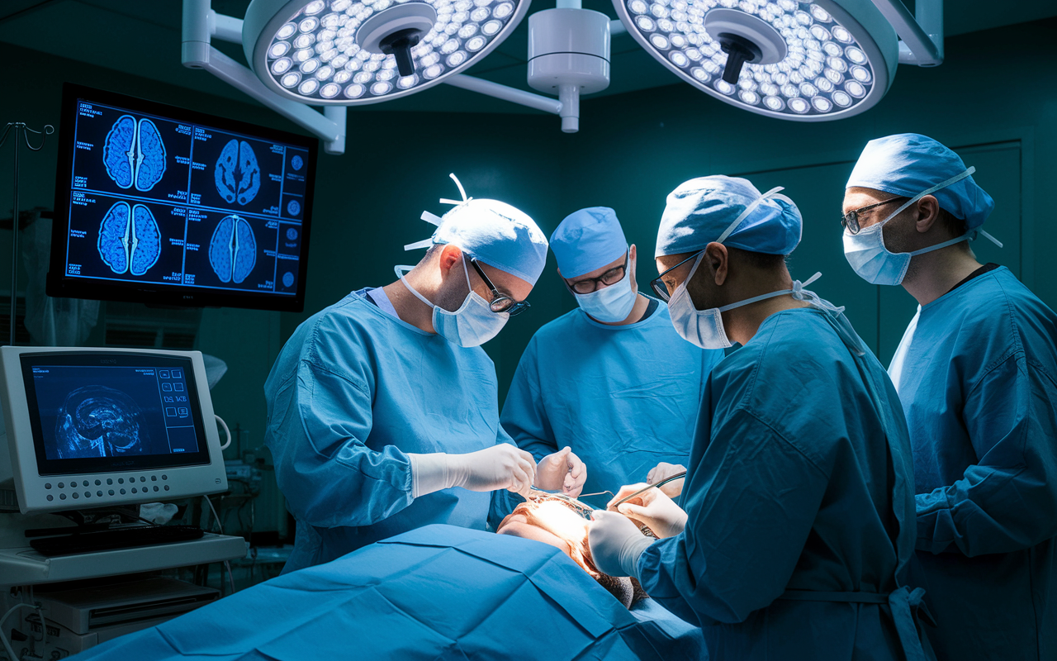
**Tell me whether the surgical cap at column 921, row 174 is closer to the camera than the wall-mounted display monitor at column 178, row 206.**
yes

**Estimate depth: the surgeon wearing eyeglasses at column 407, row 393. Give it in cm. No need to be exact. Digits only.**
231

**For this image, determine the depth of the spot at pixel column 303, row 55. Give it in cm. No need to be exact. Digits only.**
171

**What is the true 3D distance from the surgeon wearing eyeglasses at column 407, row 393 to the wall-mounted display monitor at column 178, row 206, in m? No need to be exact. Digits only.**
0.92

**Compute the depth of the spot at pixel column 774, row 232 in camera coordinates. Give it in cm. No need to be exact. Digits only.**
191

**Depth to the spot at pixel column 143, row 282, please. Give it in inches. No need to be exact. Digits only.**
111

